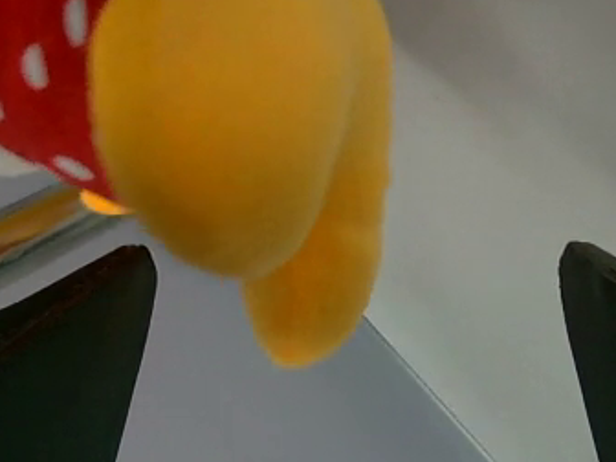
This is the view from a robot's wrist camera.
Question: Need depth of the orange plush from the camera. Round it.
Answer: 0.10m

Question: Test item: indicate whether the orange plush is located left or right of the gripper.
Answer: left

